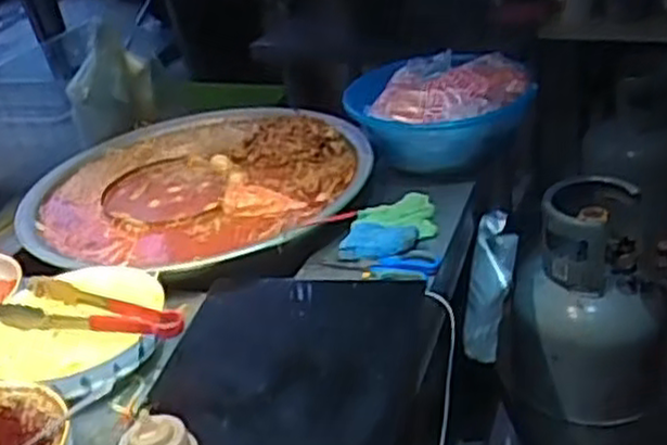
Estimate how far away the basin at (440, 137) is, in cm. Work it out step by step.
Edge pixels: (342, 94), (519, 125)
Physical span ≈ 32.3 cm
Span in the image = √((519 - 342)² + (125 - 94)²) = 180 px
Focal length ≈ 800 px
Depth = focal length × physical span / span in the image = 800 × 32.3 / 180 = 143.6 cm
